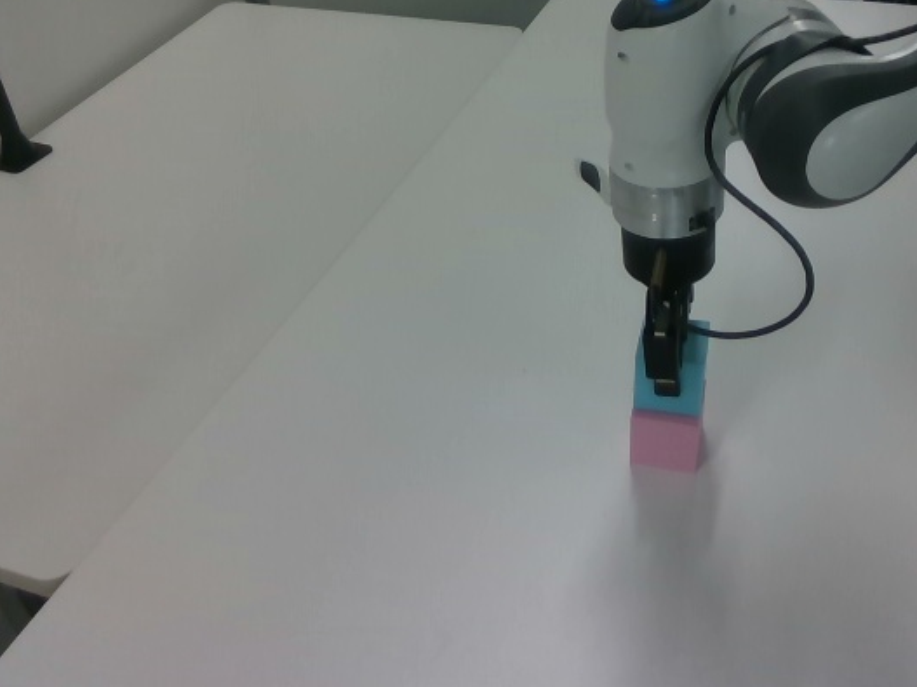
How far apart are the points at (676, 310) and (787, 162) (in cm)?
19.9
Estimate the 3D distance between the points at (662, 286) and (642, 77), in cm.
18.8
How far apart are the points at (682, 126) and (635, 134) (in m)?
0.034
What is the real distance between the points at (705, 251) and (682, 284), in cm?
3.2
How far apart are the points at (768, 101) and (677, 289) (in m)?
0.194
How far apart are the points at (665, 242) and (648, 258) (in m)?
0.021
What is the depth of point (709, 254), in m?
0.832
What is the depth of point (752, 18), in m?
0.727
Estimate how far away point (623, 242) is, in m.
0.841
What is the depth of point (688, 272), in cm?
82.6
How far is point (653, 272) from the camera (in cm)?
82.9
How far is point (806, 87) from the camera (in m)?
0.671
